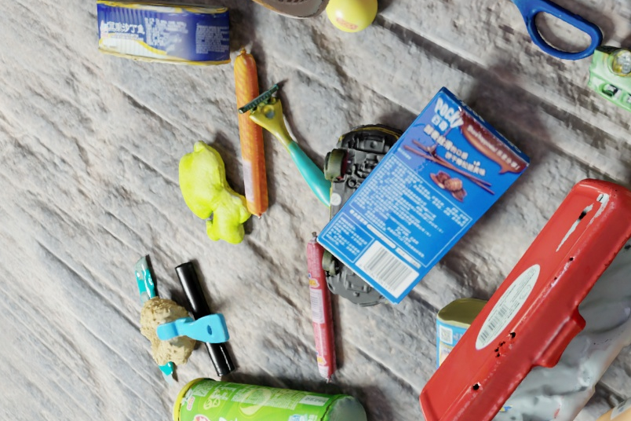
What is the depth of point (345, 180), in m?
0.583
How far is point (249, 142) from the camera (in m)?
0.662
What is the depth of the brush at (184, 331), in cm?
73.6
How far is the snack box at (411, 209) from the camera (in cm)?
55.1
